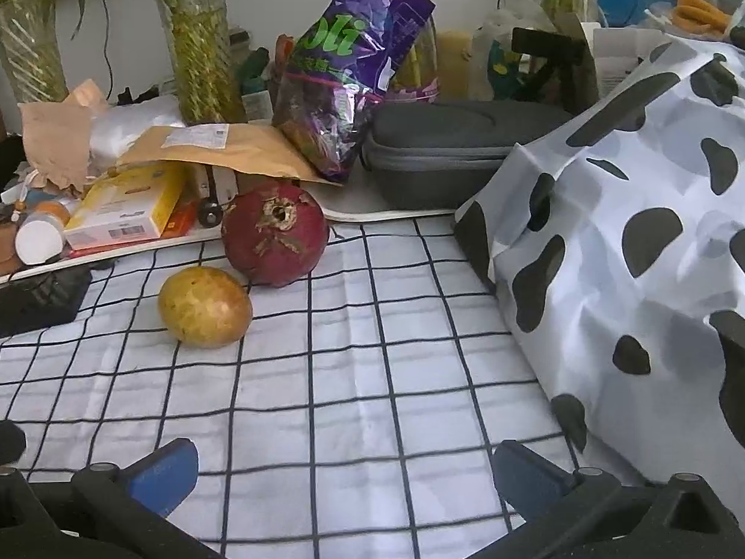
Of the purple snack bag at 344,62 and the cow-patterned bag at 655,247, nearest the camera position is the cow-patterned bag.
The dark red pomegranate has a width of 0.07 metres.
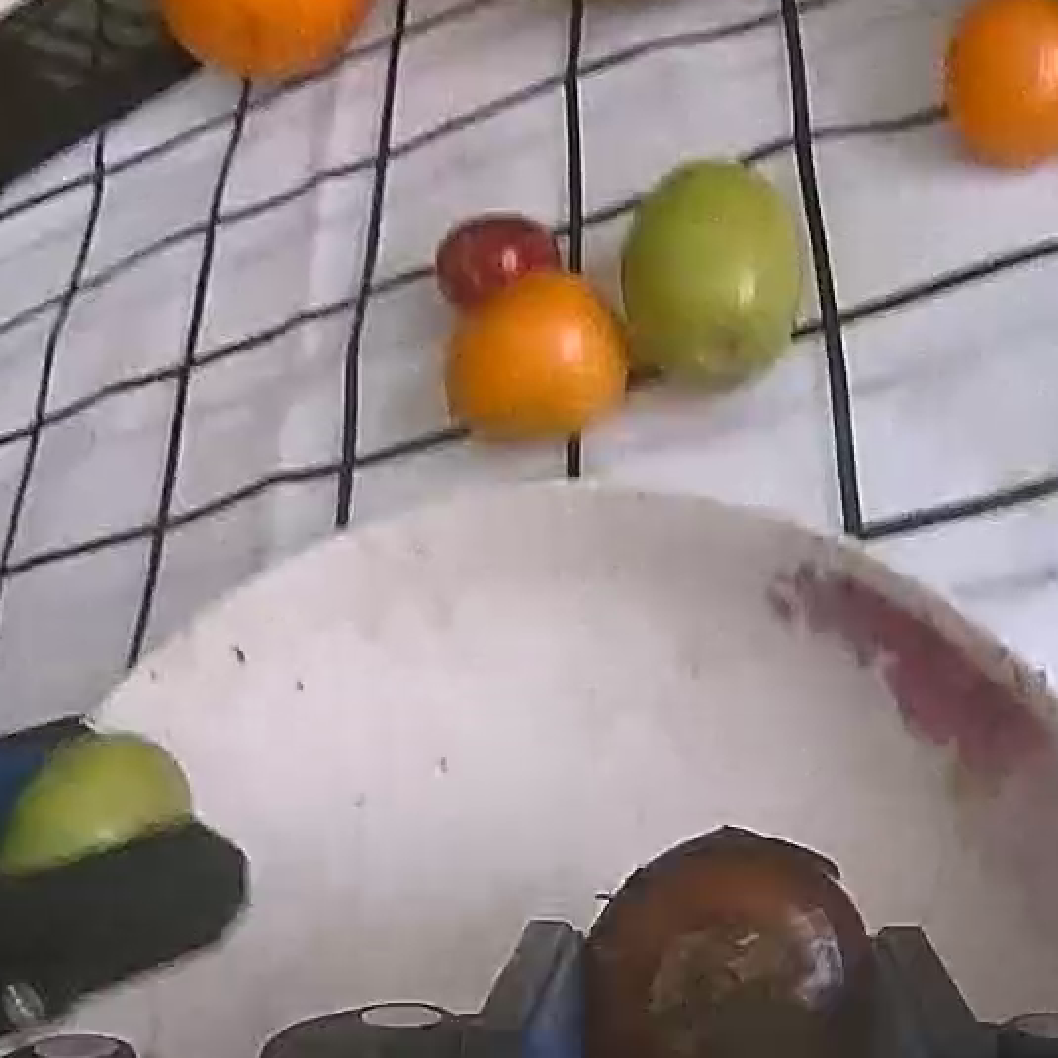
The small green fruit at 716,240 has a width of 0.03 metres.
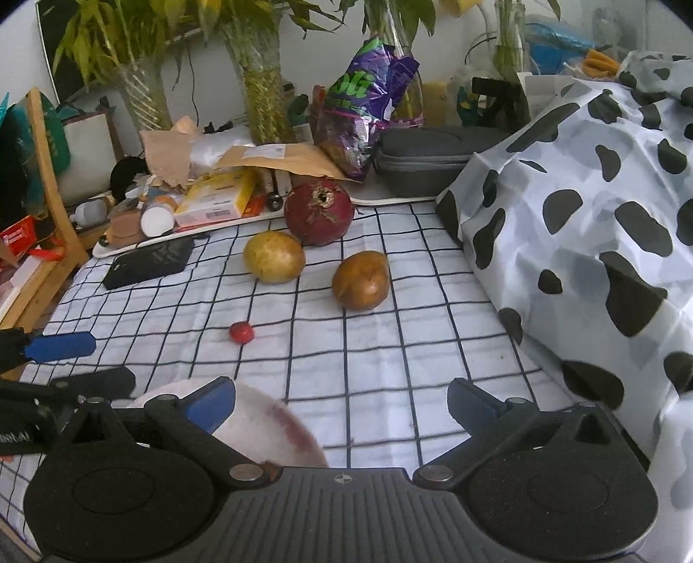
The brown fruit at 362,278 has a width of 0.05 metres.
